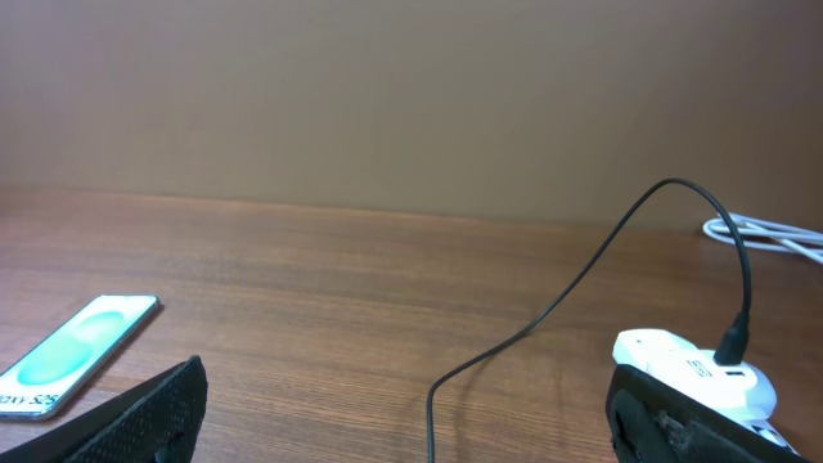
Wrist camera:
Relative to where the hand is now, is the phone left or right?
Answer: Left.
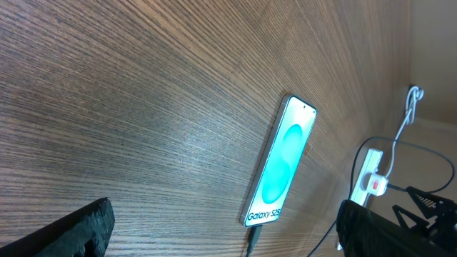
Relative to where the hand is now, is the phone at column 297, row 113 left or right?
Answer: Right.
